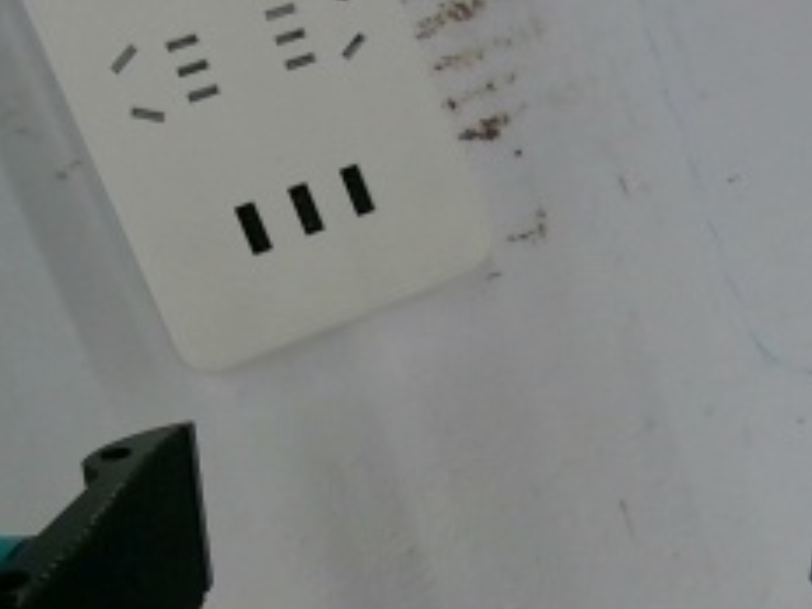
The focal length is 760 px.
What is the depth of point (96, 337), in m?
0.206
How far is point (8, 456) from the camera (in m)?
0.203
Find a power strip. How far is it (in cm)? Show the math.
Location: (267, 190)
Edges: (108, 191), (421, 61)
Size in the image = √((421 - 108)² + (191 - 61)²) = 339 px
True size ≈ 8.3 cm
Depth = focal length · true size / size in the image = 760 · 8.3 / 339 = 18.6 cm
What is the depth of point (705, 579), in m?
0.246
